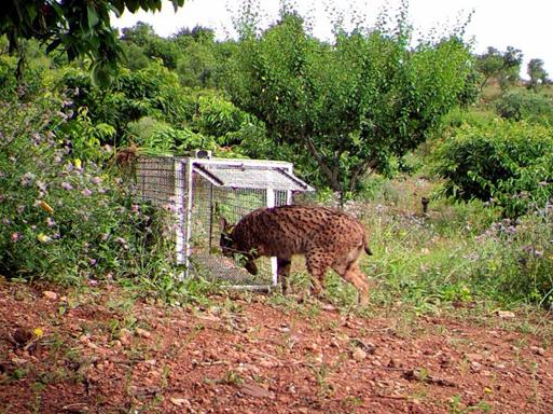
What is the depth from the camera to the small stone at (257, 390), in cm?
436.3
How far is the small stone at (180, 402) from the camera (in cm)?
400.8
